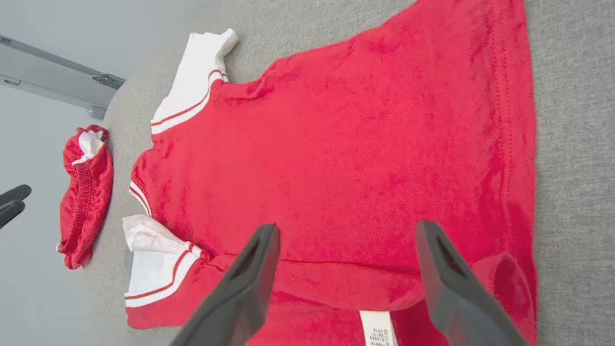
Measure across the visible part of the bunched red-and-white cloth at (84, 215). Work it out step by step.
Actual size ~ 24.6 cm
Edge pixels: (82, 267), (90, 125)
Size in pixels = sqrt((90 - 82)**2 + (267 - 125)**2) = 142 px
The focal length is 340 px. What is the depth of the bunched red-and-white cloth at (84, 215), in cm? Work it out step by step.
Distance from the camera = focal length * actual size / size in pixels = 340 * 24.6 / 142 = 58.9 cm
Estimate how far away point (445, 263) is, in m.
0.09
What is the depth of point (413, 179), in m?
0.21
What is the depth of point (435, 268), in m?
0.09
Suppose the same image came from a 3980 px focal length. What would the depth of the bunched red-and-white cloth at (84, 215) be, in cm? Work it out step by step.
Distance from the camera = focal length * actual size / size in pixels = 3980 * 24.6 / 142 = 689.5 cm
